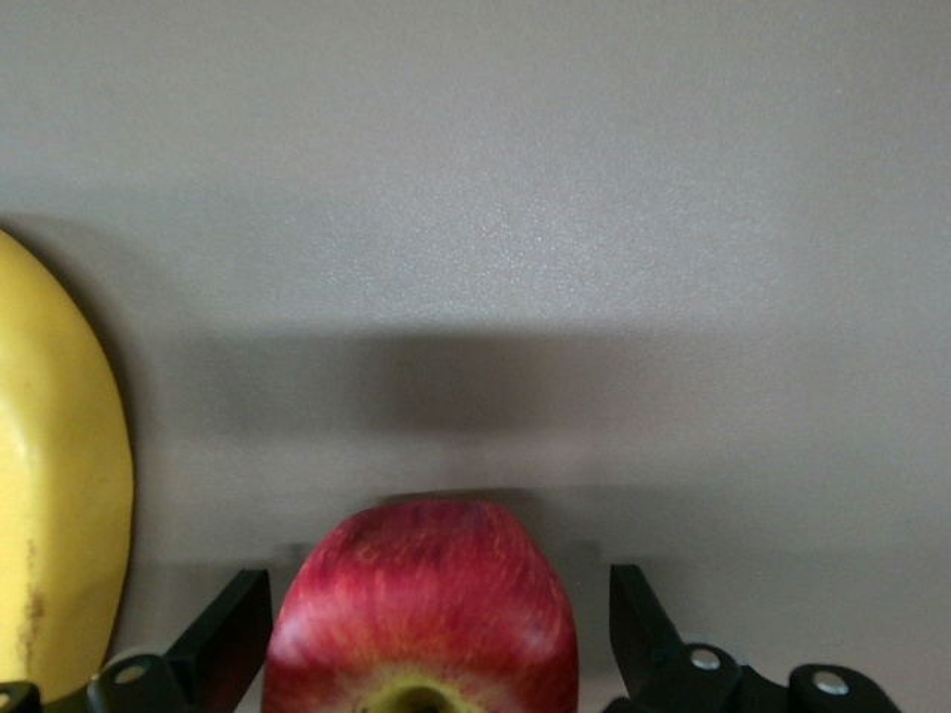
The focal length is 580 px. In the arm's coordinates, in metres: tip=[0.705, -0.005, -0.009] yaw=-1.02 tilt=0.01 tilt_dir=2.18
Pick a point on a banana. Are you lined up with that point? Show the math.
Banana: pixel (64, 437)
Spot straight below the gripper: (443, 580)
Gap right in the image: about -0.085 m
Gap up in the image: about 0.049 m
Image right, in the arm's axes = (cos(yaw), sin(yaw)) = (cos(-1.02), sin(-1.02)) = (0.523, -0.852)
Image up, in the arm's axes = (-sin(yaw), cos(yaw)) = (0.852, 0.523)
Move = gap right * image right + gap up * image up = -0.085 * (0.523, -0.852) + 0.049 * (0.852, 0.523) = (-0.003, 0.098) m
New position = tip + move = (0.705, -0.005) + (-0.003, 0.098) = (0.702, 0.093) m
Length of the move = sqrt((-0.003)^2 + 0.098^2) = 0.098 m
Lined up (within 0.02 m)? 0.098 >= 0.02, so no
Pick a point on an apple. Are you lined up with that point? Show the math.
Apple: pixel (427, 608)
Spot straight below the gripper: (443, 580)
Gap right in the image: about 0.002 m
Gap up in the image: about 0.022 m, after correcting for the viewing angle (in raw pixels, the point is below the landing spot)
Image right, in the arm's axes = (cos(yaw), sin(yaw)) = (cos(-1.02), sin(-1.02)) = (0.523, -0.852)
Image up, in the arm's axes = (-sin(yaw), cos(yaw)) = (0.852, 0.523)
Move = gap right * image right + gap up * image up = 0.002 * (0.523, -0.852) + 0.022 * (0.852, 0.523) = (0.020, 0.010) m
New position = tip + move = (0.705, -0.005) + (0.020, 0.010) = (0.725, 0.005) m
Length of the move = sqrt(0.020^2 + 0.010^2) = 0.022 m
Lined up (within 0.02 m)? 0.022 >= 0.02, so no
